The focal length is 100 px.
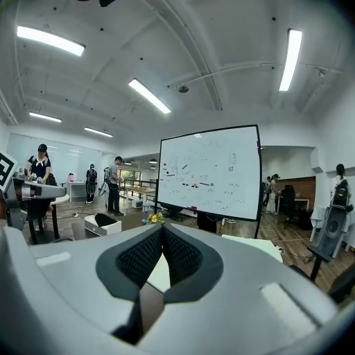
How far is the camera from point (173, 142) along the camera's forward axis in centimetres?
134.0

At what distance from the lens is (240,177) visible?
3.056 ft

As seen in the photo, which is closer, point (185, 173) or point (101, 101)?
point (185, 173)

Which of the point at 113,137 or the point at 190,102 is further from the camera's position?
the point at 113,137

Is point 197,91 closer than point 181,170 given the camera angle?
No

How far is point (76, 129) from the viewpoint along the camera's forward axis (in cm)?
322.7

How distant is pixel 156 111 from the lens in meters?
3.470

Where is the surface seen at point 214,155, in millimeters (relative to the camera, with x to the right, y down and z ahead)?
(389, -232, 1066)

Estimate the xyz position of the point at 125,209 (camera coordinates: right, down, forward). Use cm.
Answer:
(-175.0, 108.9, 321.0)

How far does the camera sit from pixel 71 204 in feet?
8.385

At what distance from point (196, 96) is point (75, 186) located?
5722 mm

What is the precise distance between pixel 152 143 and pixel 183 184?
3.309 m

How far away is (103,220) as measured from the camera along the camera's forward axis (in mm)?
589

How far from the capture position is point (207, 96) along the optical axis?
8.442 ft

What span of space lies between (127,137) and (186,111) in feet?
10.919

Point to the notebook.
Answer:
(158, 274)

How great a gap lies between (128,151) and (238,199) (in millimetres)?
5122

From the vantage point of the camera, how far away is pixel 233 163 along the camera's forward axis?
3.183 feet
